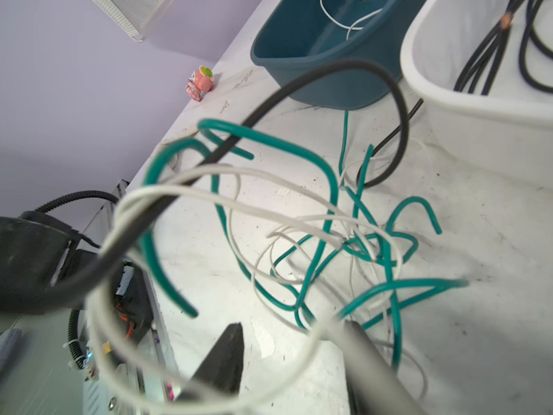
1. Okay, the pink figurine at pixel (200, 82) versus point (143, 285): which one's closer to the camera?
point (143, 285)
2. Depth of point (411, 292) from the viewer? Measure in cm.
12.9 centimetres
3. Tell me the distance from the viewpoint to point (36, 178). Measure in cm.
48.1 centimetres
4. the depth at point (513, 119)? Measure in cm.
7.8 centimetres
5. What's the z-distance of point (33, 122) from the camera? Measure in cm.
44.5 centimetres
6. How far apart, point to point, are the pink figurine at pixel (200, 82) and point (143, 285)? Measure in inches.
13.5 inches
